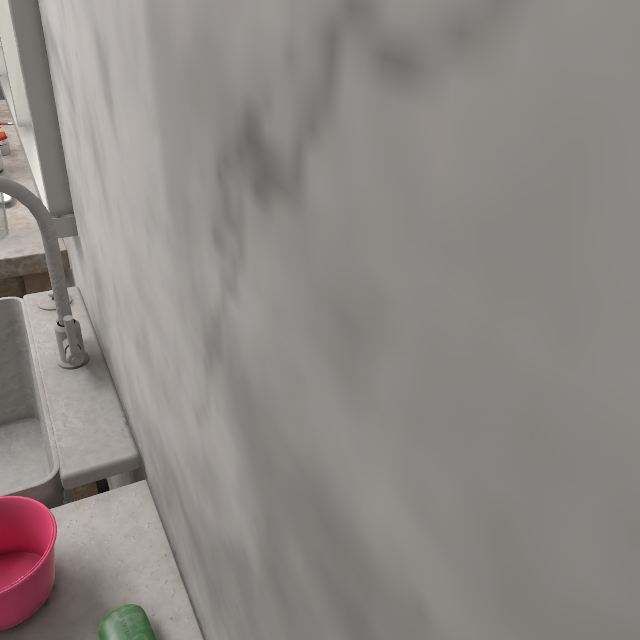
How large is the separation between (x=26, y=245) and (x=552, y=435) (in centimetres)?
148.9

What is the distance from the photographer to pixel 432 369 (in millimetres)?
183

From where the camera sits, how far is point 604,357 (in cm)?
12.6

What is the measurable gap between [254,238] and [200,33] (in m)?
0.108

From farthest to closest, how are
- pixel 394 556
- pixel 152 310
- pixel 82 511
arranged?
pixel 82 511 → pixel 152 310 → pixel 394 556

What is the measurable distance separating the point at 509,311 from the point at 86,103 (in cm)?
67.8

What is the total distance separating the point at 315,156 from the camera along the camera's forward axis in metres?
0.222

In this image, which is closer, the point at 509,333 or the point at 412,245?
the point at 509,333

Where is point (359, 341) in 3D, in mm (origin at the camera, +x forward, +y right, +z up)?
(221, 14, -8)

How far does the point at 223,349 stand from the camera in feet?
1.275

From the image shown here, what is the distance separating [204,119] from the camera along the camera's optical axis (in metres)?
0.328

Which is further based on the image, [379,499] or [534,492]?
[379,499]

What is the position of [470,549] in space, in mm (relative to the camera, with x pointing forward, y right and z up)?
(185, 46, -70)

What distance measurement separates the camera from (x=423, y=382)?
7.45 inches

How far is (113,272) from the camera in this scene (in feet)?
2.582

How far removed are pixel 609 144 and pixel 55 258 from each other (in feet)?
3.239

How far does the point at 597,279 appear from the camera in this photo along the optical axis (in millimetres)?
124

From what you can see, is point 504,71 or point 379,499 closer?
point 504,71

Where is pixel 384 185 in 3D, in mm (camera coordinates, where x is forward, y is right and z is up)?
(186, 20, 41)

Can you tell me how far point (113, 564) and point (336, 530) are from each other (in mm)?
620

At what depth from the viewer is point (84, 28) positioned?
60.6cm

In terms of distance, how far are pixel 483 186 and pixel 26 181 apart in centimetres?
187.5

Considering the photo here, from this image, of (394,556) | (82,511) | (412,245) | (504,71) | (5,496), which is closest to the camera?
(504,71)
